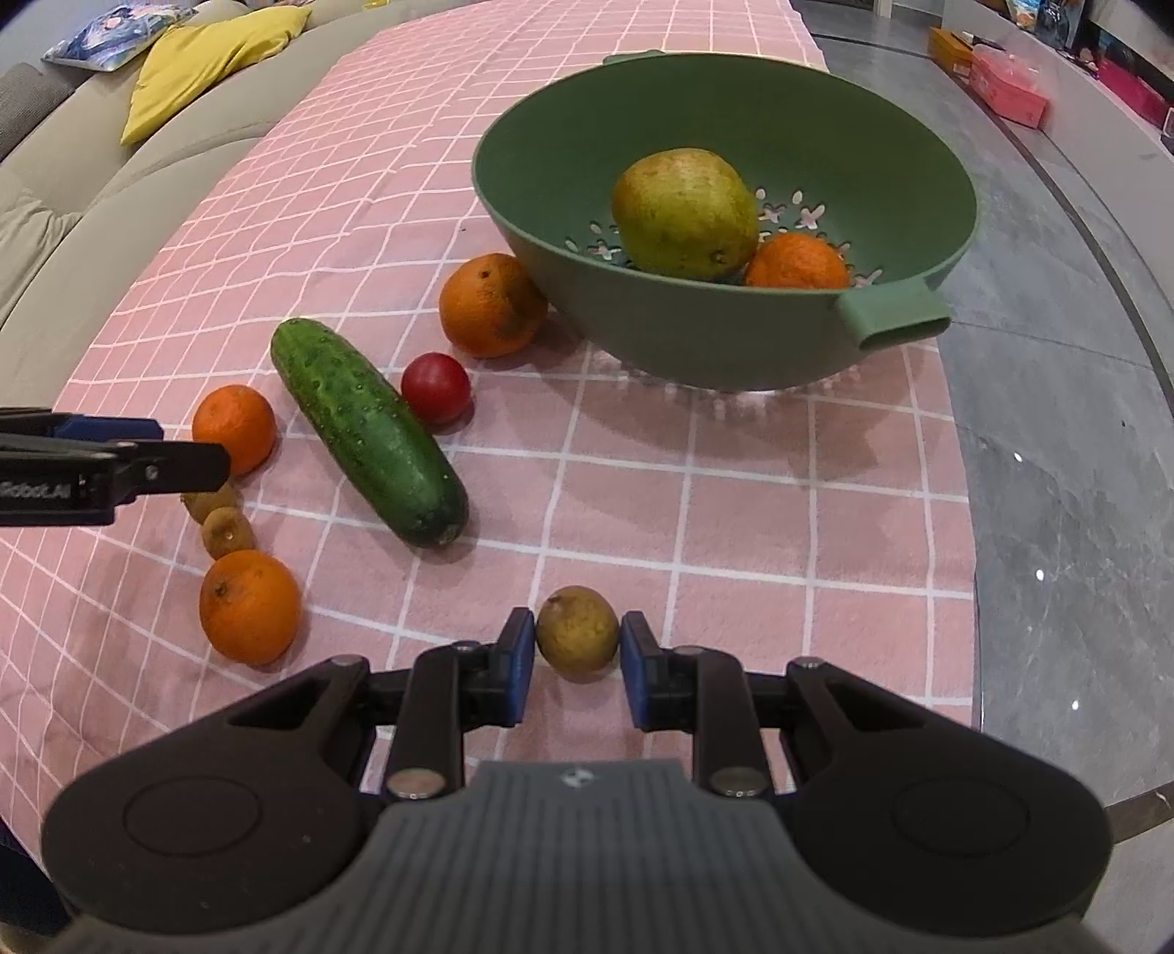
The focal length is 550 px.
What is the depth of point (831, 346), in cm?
15.4
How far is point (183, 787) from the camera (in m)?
0.046
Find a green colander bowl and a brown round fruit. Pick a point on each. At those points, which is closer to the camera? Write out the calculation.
Green colander bowl: at (833, 160), depth ≈ 22.0 cm
Brown round fruit: at (577, 634), depth ≈ 13.6 cm
Comparison: 13.6 < 22.0
Closer: brown round fruit
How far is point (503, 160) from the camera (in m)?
0.199
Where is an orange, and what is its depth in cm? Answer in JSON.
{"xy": [491, 306], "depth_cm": 20.9}
